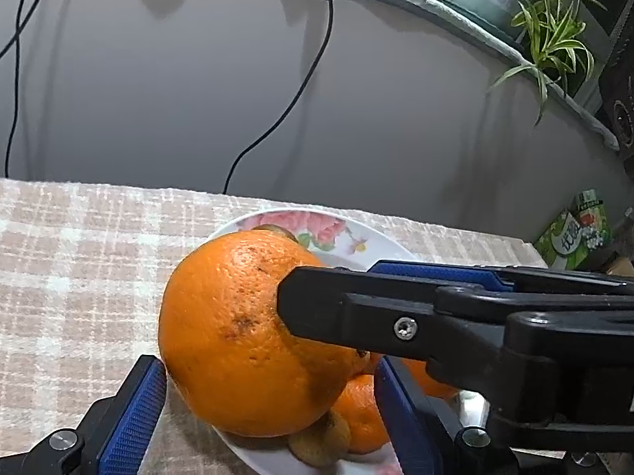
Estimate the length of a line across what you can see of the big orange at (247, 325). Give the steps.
True span ≈ 7.0 cm
Edges: (201, 245), (307, 427)
Apparent span = √((307 - 201)² + (427 - 245)²) = 211 px
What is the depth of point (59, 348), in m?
0.167
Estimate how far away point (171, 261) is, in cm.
22.9
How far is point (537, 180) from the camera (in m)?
0.601
